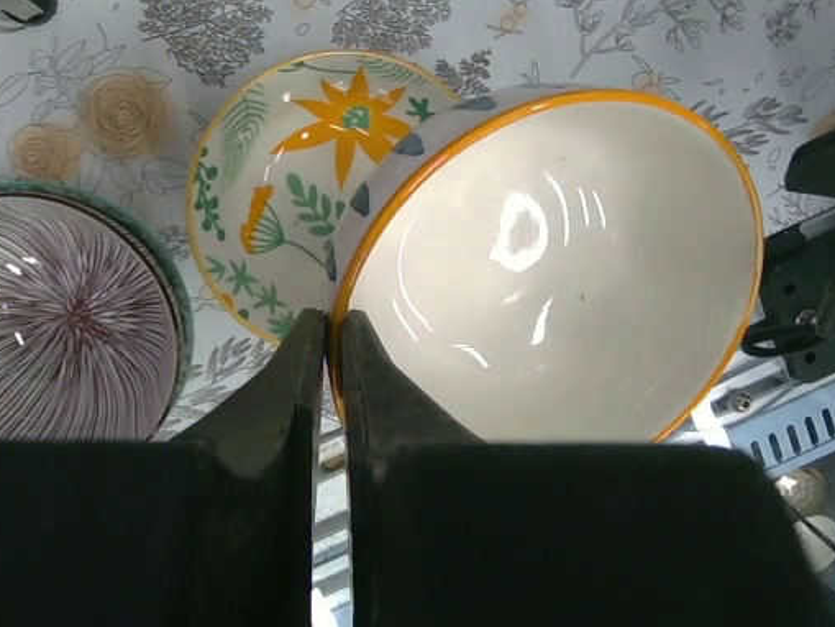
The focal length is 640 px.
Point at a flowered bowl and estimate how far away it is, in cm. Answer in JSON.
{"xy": [548, 258], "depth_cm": 17.7}
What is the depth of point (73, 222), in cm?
25.0
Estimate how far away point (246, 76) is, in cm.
29.3
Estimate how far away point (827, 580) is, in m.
0.362
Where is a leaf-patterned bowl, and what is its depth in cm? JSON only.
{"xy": [282, 158], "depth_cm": 28.8}
